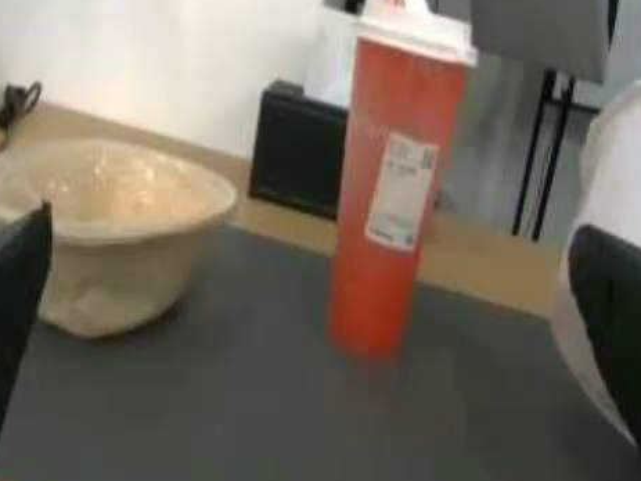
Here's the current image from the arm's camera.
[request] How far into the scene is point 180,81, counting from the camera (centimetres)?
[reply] 93.1 centimetres
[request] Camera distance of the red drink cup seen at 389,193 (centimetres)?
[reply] 46.8 centimetres
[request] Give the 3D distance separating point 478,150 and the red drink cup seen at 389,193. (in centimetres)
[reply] 276.3 centimetres
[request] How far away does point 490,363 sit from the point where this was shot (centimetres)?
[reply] 55.1 centimetres
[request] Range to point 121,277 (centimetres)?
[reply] 39.8 centimetres
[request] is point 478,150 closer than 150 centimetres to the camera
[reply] no
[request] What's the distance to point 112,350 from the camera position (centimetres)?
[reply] 41.9 centimetres
